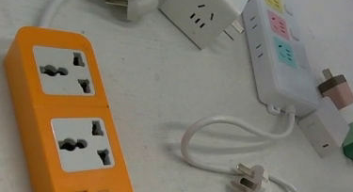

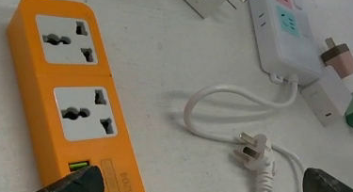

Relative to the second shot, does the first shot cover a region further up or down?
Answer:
up
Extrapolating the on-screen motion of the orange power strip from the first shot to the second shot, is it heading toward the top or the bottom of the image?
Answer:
the top
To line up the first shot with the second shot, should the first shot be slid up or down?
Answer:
up
